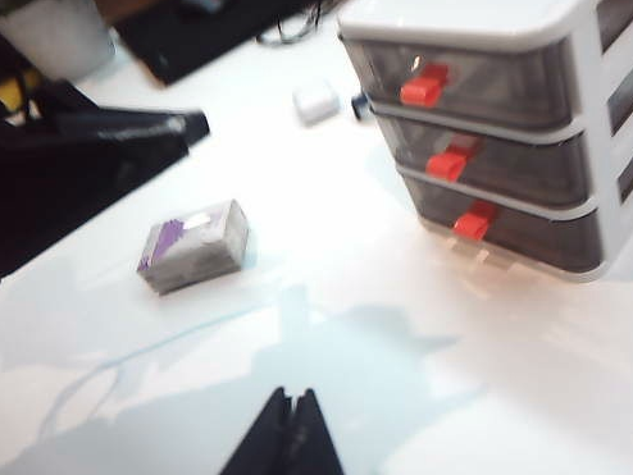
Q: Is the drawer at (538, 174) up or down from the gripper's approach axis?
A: down
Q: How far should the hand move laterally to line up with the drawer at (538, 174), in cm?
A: 9.7 centimeters right
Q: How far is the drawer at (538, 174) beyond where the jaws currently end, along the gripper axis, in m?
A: approx. 0.186 meters
